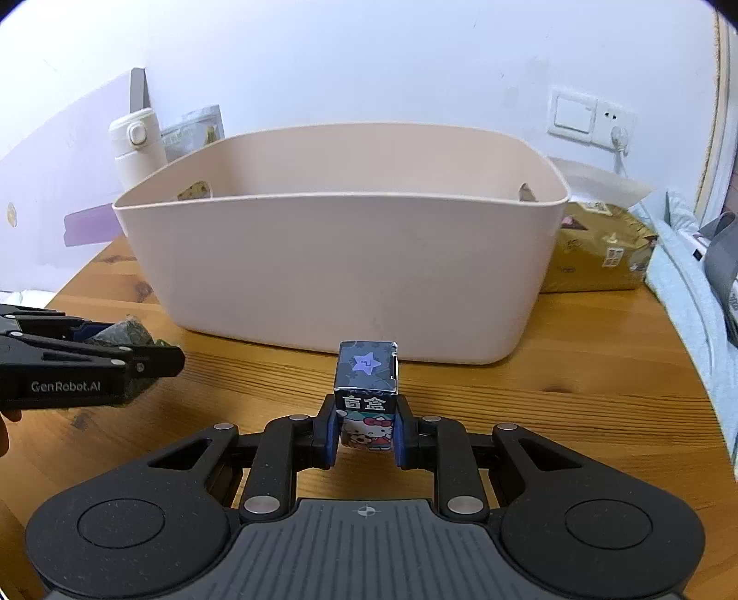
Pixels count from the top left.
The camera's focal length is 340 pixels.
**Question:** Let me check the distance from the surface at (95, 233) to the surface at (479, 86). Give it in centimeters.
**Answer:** 89 cm

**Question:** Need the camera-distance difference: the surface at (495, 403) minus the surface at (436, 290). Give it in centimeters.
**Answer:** 3 cm

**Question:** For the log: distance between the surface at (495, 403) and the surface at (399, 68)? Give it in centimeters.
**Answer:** 53 cm

